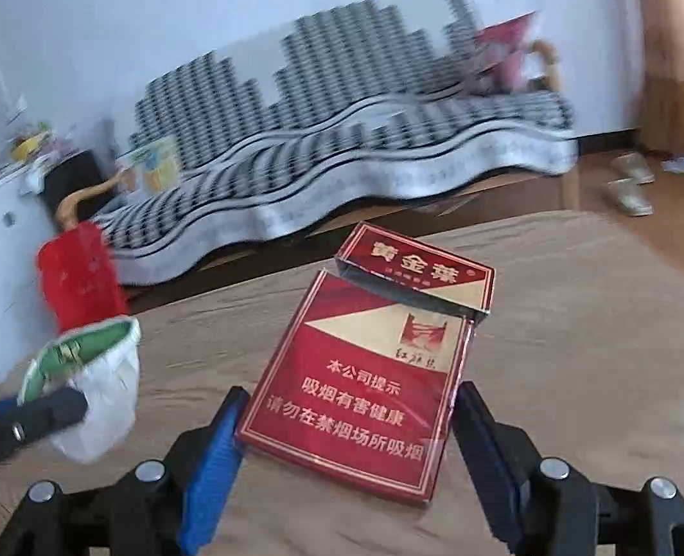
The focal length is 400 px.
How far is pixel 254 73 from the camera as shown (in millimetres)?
1371

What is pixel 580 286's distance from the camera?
35.6 centimetres

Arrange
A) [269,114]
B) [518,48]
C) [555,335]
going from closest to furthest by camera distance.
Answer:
[555,335] < [518,48] < [269,114]

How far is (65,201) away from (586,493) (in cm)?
150.1

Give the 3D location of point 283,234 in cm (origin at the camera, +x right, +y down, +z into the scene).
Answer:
(-15.6, -11.5, 104.2)

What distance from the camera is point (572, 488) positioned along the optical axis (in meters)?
0.07

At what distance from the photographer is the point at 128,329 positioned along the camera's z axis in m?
0.19

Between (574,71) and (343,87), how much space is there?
3.828 feet

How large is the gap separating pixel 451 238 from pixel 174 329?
1.336 feet

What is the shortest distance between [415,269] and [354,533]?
198 mm

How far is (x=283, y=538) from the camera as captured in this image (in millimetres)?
236

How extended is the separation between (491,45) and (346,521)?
1.26 meters

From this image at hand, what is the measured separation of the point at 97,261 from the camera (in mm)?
1024

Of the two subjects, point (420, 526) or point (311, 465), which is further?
point (420, 526)

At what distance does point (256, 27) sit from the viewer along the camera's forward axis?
1405mm

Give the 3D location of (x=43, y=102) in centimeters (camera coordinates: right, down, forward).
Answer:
(-154.5, -92.9, 145.8)

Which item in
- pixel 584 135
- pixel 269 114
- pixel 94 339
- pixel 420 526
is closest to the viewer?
pixel 94 339

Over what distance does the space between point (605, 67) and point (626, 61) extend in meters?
0.16

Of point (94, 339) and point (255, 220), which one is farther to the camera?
point (255, 220)

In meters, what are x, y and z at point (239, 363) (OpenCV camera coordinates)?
(-0.115, 0.094, 0.422)

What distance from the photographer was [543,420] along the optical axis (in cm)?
25.5

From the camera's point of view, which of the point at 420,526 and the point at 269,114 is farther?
the point at 269,114

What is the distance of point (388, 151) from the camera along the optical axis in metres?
0.97
